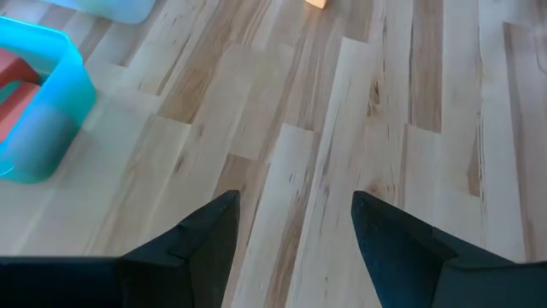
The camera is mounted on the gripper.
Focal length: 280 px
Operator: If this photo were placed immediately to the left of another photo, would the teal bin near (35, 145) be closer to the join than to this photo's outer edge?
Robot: No.
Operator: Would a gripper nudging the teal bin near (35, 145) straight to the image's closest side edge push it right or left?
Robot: Left.
